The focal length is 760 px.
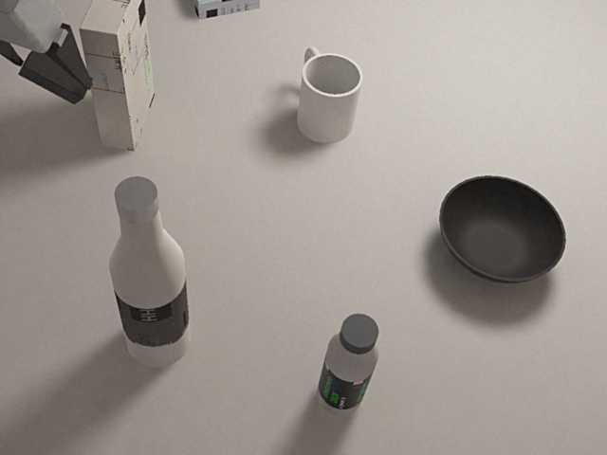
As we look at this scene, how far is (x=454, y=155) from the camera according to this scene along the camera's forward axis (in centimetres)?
89.4

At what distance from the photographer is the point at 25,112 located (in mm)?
876

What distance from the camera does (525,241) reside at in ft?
2.707

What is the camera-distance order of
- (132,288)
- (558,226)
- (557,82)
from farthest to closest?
(557,82) → (558,226) → (132,288)

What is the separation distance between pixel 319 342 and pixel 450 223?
0.199 metres

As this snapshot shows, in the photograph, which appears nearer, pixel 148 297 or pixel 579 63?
pixel 148 297

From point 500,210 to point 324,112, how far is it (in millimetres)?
221

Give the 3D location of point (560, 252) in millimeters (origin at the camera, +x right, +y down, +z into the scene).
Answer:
(261, 26, 778)

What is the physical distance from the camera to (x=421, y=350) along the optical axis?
0.748m

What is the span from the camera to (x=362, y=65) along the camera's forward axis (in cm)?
96.7

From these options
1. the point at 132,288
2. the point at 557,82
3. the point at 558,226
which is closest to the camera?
the point at 132,288

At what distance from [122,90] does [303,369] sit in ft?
1.097

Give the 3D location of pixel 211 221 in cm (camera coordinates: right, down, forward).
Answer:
(-9.7, -0.7, 81.3)

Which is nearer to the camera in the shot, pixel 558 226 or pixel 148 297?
pixel 148 297

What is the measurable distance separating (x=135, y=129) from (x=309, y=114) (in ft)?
0.637

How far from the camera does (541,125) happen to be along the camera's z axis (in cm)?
93.4

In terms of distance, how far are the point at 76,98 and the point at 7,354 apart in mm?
250

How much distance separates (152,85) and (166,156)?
0.306 ft

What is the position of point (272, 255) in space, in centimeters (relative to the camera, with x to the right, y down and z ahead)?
(-3.2, 2.9, 79.5)

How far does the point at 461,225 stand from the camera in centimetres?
82.9

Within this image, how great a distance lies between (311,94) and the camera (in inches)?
32.89

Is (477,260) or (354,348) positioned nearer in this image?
(354,348)

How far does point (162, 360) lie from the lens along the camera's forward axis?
2.307 feet
